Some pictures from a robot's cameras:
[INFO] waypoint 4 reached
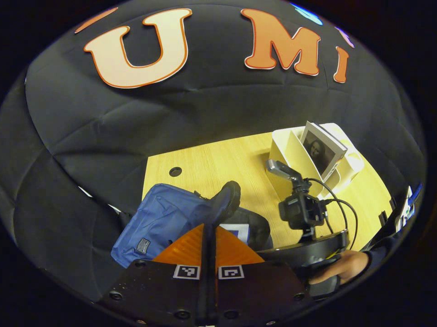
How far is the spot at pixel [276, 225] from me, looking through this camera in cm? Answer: 40.6
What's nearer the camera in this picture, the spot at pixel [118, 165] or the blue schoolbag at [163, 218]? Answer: blue schoolbag at [163, 218]
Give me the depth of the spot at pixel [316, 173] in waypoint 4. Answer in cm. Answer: 37.6
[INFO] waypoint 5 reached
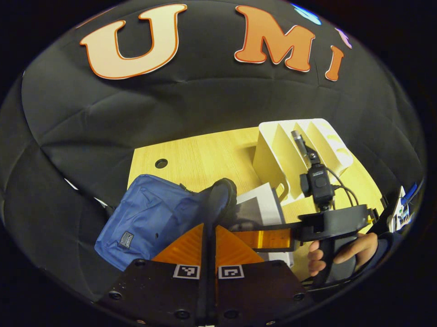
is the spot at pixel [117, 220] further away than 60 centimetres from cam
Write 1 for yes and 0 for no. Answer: 0
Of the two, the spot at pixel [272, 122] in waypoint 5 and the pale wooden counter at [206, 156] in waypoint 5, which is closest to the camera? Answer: spot at pixel [272, 122] in waypoint 5
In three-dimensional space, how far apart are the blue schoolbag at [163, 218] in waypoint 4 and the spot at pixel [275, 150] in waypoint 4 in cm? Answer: 41.2
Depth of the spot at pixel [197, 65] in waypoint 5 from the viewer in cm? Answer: 36.0
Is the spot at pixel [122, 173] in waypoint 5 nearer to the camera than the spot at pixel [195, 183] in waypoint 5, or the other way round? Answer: spot at pixel [195, 183] in waypoint 5
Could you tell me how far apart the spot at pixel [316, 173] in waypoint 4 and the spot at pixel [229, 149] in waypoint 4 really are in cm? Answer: 41.0
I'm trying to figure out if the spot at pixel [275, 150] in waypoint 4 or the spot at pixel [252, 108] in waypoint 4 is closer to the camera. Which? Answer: spot at pixel [275, 150] in waypoint 4
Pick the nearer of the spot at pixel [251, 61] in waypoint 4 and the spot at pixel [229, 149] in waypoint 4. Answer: spot at pixel [251, 61] in waypoint 4
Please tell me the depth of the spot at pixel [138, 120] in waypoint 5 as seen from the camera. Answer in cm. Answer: 50.0
